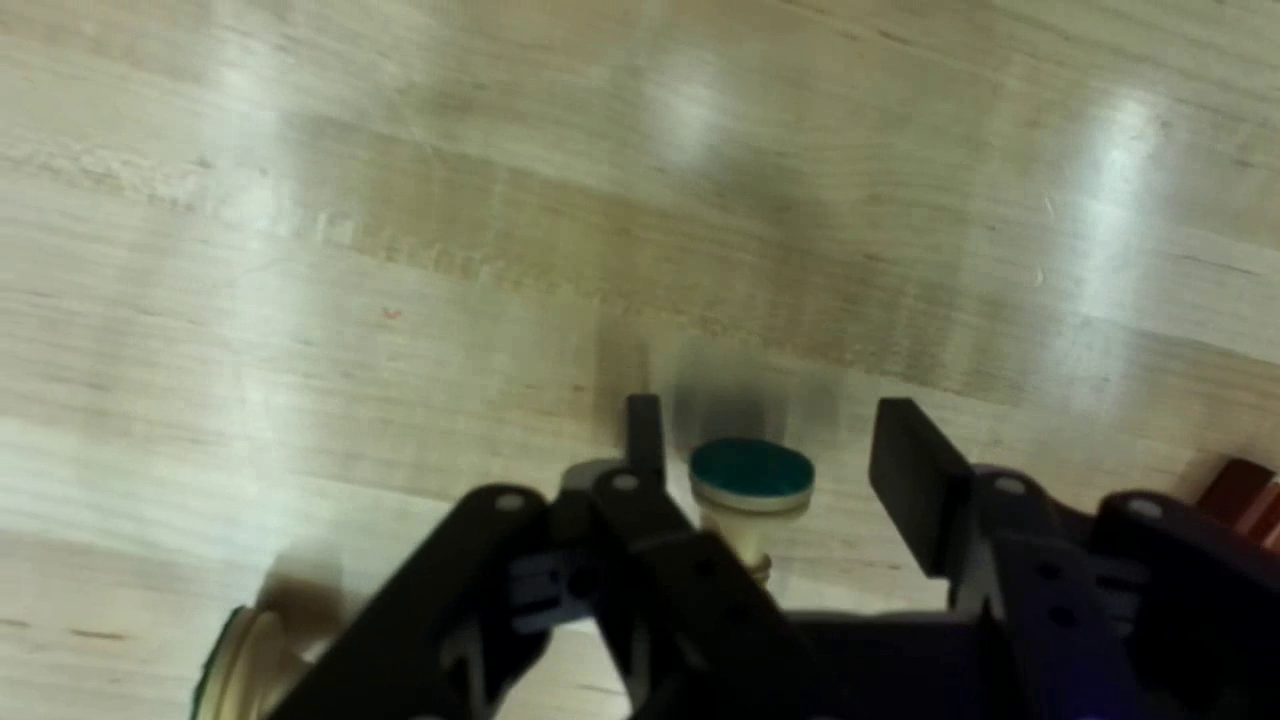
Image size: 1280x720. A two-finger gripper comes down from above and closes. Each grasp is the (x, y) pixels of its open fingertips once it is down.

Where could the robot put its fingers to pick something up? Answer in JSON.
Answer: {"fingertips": [[734, 558], [744, 397]]}

